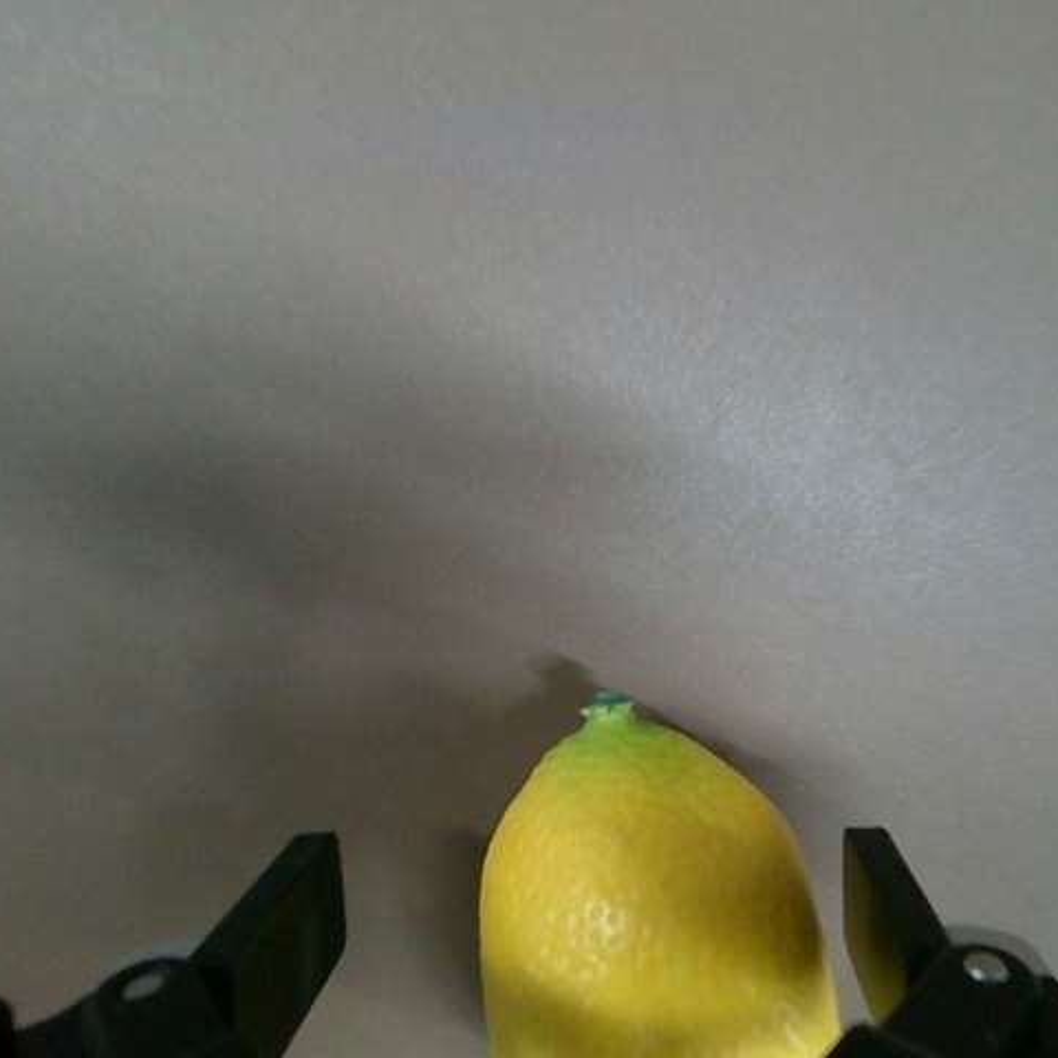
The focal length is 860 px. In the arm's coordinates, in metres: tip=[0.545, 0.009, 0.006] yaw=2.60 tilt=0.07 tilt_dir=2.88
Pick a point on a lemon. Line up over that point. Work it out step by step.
Lemon: pixel (649, 924)
Spot straight below the gripper: (595, 842)
Gap right in the image ≈ 0.008 m
Gap up in the image ≈ 0.007 m (measured parallel to the ground, though from here the point appears below the landing spot)
Image right, in the arm's axes = (cos(yaw), sin(yaw)) = (cos(2.60), sin(2.60)) = (-0.857, 0.516)
Image up, in the arm's axes = (-sin(yaw), cos(yaw)) = (-0.516, -0.857)
Move = gap right × image right + gap up × image up = 0.008 × (-0.857, 0.516) + 0.007 × (-0.516, -0.857) = (-0.010, -0.002) m
New position = tip + move = (0.545, 0.009) + (-0.010, -0.002) = (0.535, 0.007) m
Distance to move = √((-0.010)² + (-0.002)²) = 0.010 m
Lined up to begin with (within 0.02 m)? 0.010 < 0.02, so yes
